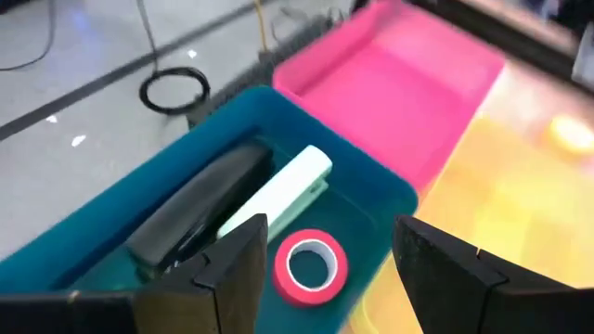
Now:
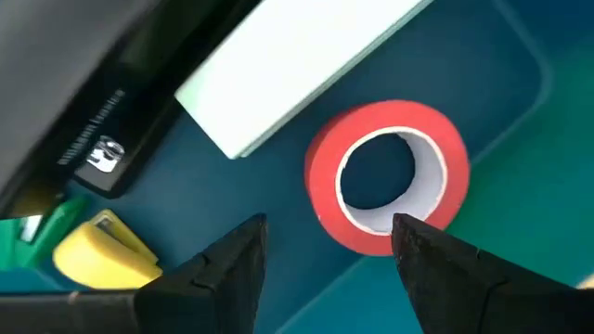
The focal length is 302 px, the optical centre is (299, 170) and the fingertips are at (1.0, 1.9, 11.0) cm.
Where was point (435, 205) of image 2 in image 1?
[333, 277]
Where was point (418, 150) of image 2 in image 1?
[324, 255]
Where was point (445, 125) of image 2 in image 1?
[333, 240]
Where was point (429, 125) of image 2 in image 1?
[326, 239]
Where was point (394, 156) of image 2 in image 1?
[315, 262]
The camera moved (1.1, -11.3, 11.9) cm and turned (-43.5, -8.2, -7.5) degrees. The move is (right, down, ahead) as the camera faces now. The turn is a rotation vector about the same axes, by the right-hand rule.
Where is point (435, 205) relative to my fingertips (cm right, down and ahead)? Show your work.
Match in image 1: (333, 277)
Lens distortion: small
With the camera's turn undone = (333, 277) rotated by (43.5, 8.2, 7.5) degrees = (382, 43)
Parallax in y = 43 − 205 = -162 px
Pixels from centre = 43 − 170 = -127 px
Depth = (focal length × move down − pixels from centre × move ahead) ÷ parallax = (302 × (-11.3) − (-127) × 11.9) ÷ (-162) = (-3412.6 − (-1511.3)) ÷ (-162) = -1901.3 ÷ (-162) = 11.7 cm
Right of the camera = (x − centre x) × depth ÷ focal length = (435 − 299) × 11.7 ÷ 302 = 5.3 cm
Down from the camera = (y − centre y) × depth ÷ focal length = (205 − 170) × 11.7 ÷ 302 = 1.4 cm
From the fingertips = (right, down, depth) − fingertips = (5.3, 1.4, 11.7) − (1.0, 1.9, 11.0) = (4.3, -0.5, 0.7) cm
Is that point where the fingertips would close? maybe
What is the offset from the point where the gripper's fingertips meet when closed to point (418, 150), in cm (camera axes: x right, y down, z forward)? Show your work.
Match in image 1: (324, 255)
Lens distortion: small
With the camera's turn undone = (324, 255) rotated by (43.5, 8.2, 7.5) degrees = (379, 17)
Parallax in y = 17 − 150 = -133 px
Pixels from centre = 17 − 170 = -153 px
Depth = (focal length × move down − pixels from centre × move ahead) ÷ parallax = (302 × (-11.3) − (-153) × 11.9) ÷ (-133) = (-3412.6 − (-1820.7)) ÷ (-133) = -1591.9 ÷ (-133) = 12.0 cm
Right of the camera = (x − centre x) × depth ÷ focal length = (418 − 299) × 12.0 ÷ 302 = 4.7 cm
Down from the camera = (y − centre y) × depth ÷ focal length = (150 − 170) × 12.0 ÷ 302 = -0.8 cm
From the fingertips = (right, down, depth) − fingertips = (4.7, -0.8, 12.0) − (1.0, 1.9, 11.0) = (3.7, -2.7, 1.0) cm
Is that point where the fingertips would close? no
